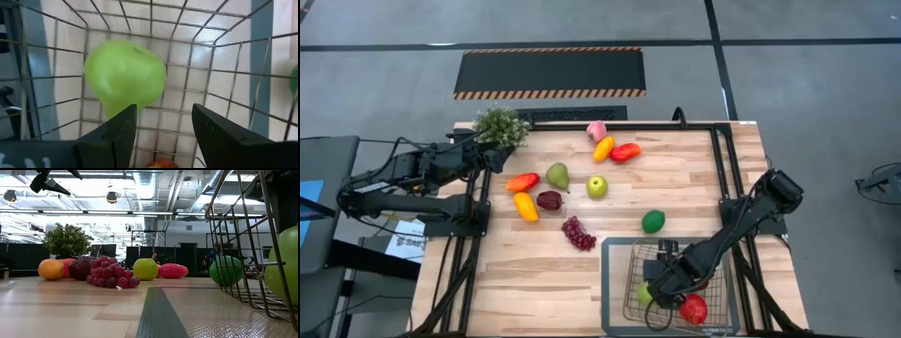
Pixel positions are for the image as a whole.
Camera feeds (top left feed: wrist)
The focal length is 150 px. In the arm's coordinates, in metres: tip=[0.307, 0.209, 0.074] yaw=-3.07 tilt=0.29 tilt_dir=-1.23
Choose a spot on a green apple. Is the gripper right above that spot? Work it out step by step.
Green apple: at (124, 76)
Going straight down, the gripper lands at: (163, 94)
Error right in the image ~ -0.034 m
Error up in the image ~ 0.024 m
Image right, in the arm's axes = (cos(yaw), sin(yaw)) = (cos(-3.07), sin(-3.07)) = (-0.997, -0.072)
Image up, in the arm's axes = (-sin(yaw), cos(yaw)) = (0.072, -0.997)
Move = error right * image right + error up * image up = -0.034 * (-0.997, -0.072) + 0.024 * (0.072, -0.997) = (0.036, -0.021) m
Goal = tip + move = (0.307, 0.209) + (0.036, -0.021) = (0.343, 0.188) m
Distance to move = sqrt(0.036**2 + (-0.021)**2) = 0.042 m
Lined up (within 0.02 m)? 0.042 >= 0.02, so no
